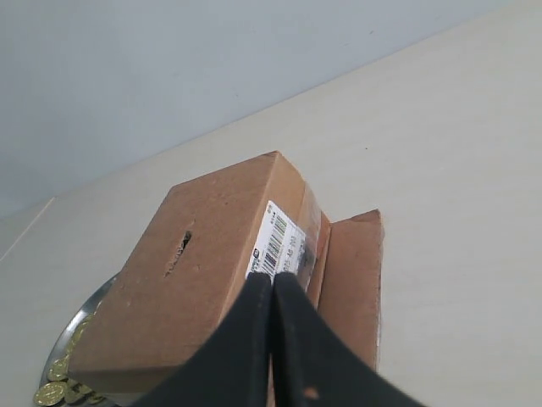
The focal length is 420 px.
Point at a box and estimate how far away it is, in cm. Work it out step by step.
Pixel: (217, 222)
Endpoints: (84, 333), (315, 202)
Span in the image = √((315 - 84)² + (333 - 202)²) = 266 px
True span ≈ 20.8 cm
Depth = focal length · true span / span in the image = 420 · 20.8 / 266 = 32.8 cm
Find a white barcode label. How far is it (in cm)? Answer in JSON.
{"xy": [277, 252], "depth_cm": 30.4}
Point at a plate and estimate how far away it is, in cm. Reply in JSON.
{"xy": [57, 352], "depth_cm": 48.5}
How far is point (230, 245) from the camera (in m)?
0.291
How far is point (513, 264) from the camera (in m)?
0.284
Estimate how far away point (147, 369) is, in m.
0.248
